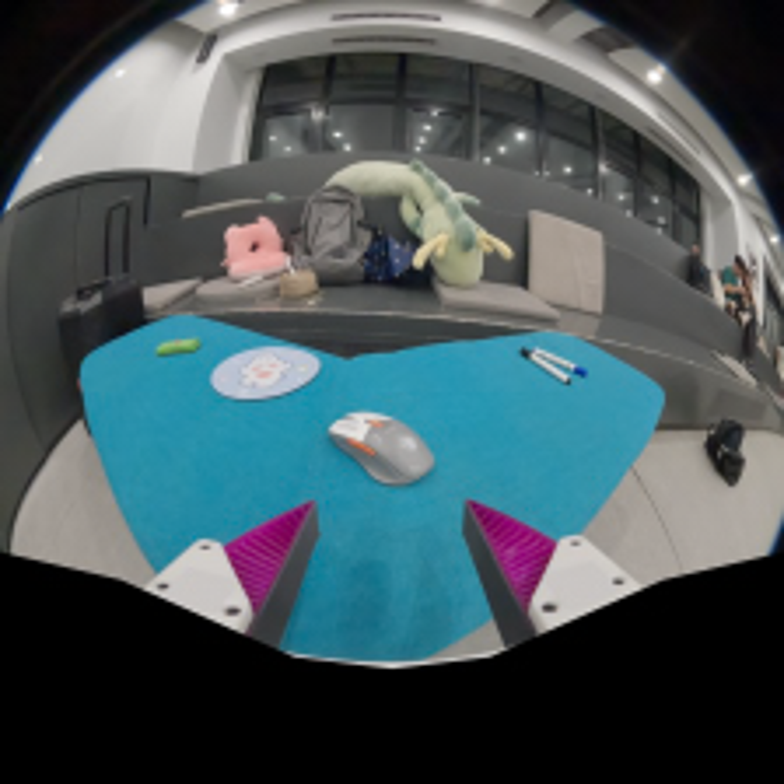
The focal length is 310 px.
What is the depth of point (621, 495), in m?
0.320
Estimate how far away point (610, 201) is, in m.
2.161
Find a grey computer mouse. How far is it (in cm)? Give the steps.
Position in the image: (386, 446)
Endpoints: (364, 467), (401, 425)
Apparent span = √((401 - 364)² + (467 - 425)²) = 56 px
True span ≈ 5.9 cm
Depth = focal length × true span / apparent span = 310 × 5.9 / 56 = 32.7 cm
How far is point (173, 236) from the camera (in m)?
1.156
